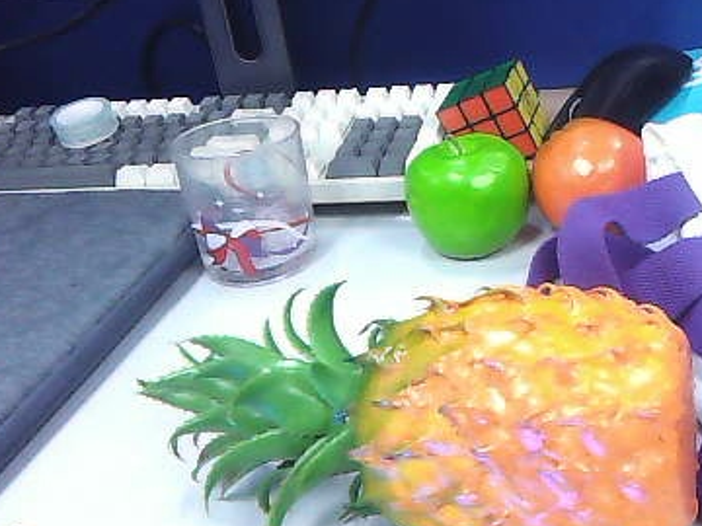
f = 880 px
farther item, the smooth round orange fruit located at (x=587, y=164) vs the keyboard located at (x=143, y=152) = keyboard
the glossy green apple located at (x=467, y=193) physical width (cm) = 8
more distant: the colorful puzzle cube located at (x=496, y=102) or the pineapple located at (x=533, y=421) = colorful puzzle cube
